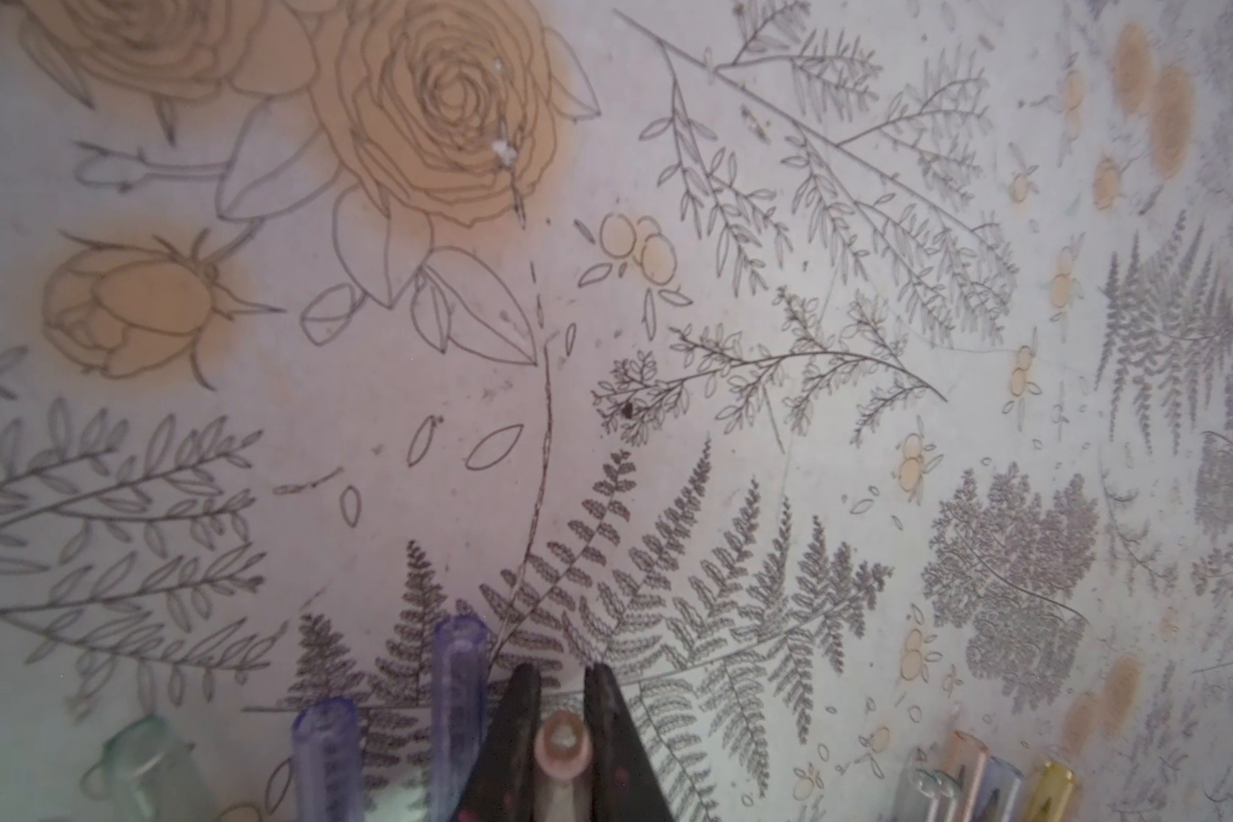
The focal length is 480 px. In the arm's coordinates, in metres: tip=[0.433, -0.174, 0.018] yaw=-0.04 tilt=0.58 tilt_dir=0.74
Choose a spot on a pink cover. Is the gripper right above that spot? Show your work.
Pink cover: pixel (561, 740)
Spot straight below the gripper: (558, 668)
Offset right in the picture ≈ -0.010 m
Offset up in the picture ≈ 0.006 m (measured in the arm's xy plane; from this camera angle, the point appears below the landing spot)
Picture right, in the arm's axes = (cos(yaw), sin(yaw)) = (cos(-0.04), sin(-0.04)) = (0.999, -0.040)
Picture up, in the arm's axes = (-sin(yaw), cos(yaw)) = (0.040, 0.999)
Move = offset right · picture right + offset up · picture up = -0.010 · (0.999, -0.040) + 0.006 · (0.040, 0.999) = (-0.010, 0.006) m
Goal = tip + move = (0.433, -0.174) + (-0.010, 0.006) = (0.423, -0.168) m
Length of the move = √((-0.010)² + 0.006²) = 0.012 m
Lined up (within 0.02 m)? 0.012 < 0.02, so yes
